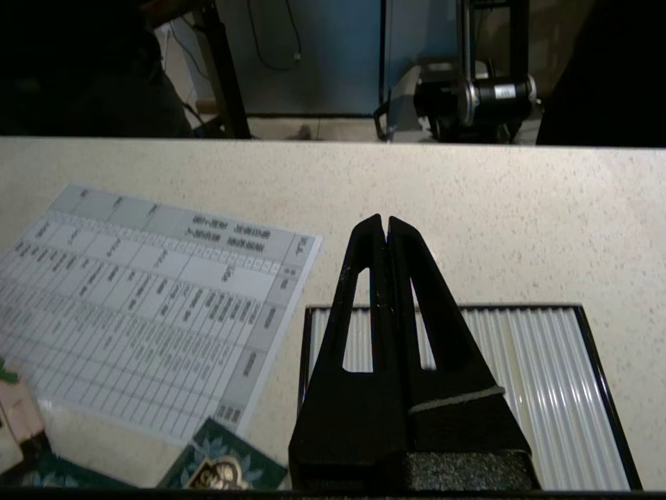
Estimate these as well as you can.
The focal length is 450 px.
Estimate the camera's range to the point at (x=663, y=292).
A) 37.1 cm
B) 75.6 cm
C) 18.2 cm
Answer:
A
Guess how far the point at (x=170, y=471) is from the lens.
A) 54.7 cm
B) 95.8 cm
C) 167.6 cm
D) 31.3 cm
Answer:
D
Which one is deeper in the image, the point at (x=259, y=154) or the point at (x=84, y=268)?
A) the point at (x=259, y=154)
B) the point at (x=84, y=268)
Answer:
A
